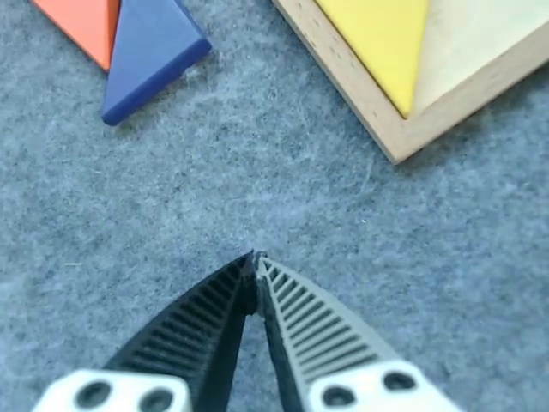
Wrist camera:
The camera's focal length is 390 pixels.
Question: Depth to the spot at (304,211), please.
(A) 13.1 centimeters
(B) 8.3 centimeters
(C) 20.8 centimeters
Answer: (A) 13.1 centimeters

Question: Give me the depth of the spot at (19,275).
(A) 8.1 centimeters
(B) 14.8 centimeters
Answer: (B) 14.8 centimeters

Question: How far apart are the dark blue triangle near (151,52) and the spot at (221,291) in real space, point to point?
(A) 5.1 centimeters
(B) 8.6 centimeters
Answer: (B) 8.6 centimeters

Question: What's the depth to the spot at (213,135)?
(A) 13.8 centimeters
(B) 20.5 centimeters
Answer: (A) 13.8 centimeters

Question: Straight-line distance, the spot at (29,308) to the spot at (16,303) (centimeters)?
Answer: 0.6 centimeters

Question: Which of the spot at (516,120) and the spot at (16,303) is at the greater distance from the camera?
(A) the spot at (16,303)
(B) the spot at (516,120)
Answer: (A) the spot at (16,303)

Question: Give the 3D distance separating the spot at (516,120) and the spot at (19,275).
(A) 146.4 centimeters
(B) 18.3 centimeters
(C) 73.2 centimeters
(D) 36.6 centimeters
Answer: (B) 18.3 centimeters

Question: What's the camera's distance to the dark blue triangle near (151,52)?
(A) 9.0 centimeters
(B) 6.0 centimeters
(C) 13.4 centimeters
Answer: (C) 13.4 centimeters

